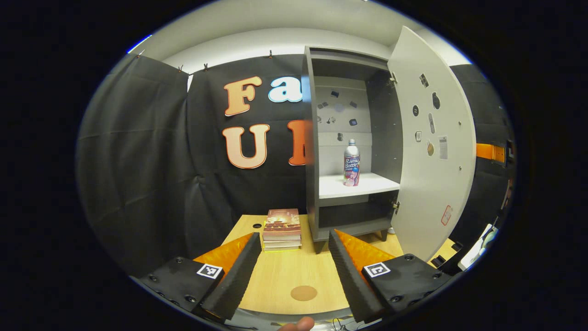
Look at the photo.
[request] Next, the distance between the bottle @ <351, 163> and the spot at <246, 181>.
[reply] ~73.9 centimetres
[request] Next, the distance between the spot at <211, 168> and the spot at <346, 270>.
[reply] ~113.2 centimetres
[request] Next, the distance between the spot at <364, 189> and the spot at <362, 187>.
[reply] ~2.4 centimetres
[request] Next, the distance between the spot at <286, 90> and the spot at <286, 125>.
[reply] ~29.5 centimetres
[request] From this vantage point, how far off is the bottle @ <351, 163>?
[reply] ~55.6 centimetres
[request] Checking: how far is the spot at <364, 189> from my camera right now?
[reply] ~52.9 centimetres
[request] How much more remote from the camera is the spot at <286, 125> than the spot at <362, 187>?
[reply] ~39.0 centimetres
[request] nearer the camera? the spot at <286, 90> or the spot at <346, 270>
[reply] the spot at <346, 270>
